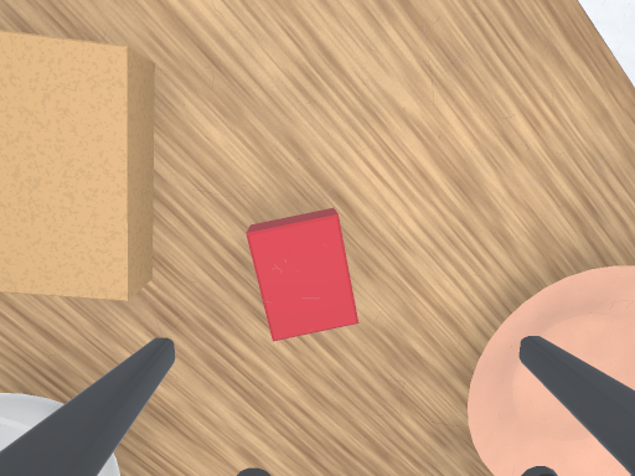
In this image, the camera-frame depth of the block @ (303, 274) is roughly 187 mm.
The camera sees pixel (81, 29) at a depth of 179 mm.
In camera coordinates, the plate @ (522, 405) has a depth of 235 mm.
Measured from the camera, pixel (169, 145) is 193 mm away.
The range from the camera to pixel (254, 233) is 182 mm.
